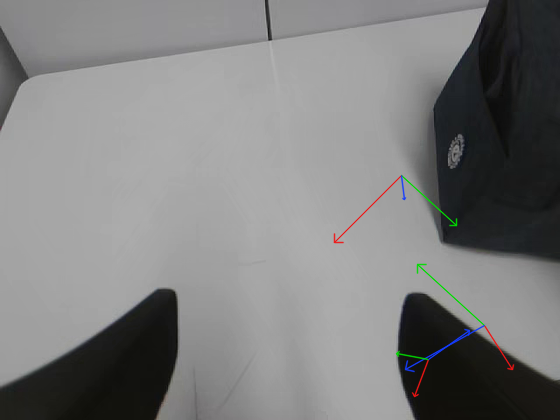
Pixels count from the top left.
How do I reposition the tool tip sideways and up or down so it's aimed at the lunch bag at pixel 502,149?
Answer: 5.7 in to the right and 0.0 in up.
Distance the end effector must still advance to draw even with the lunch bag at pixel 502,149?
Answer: Estimated 7.2 in.
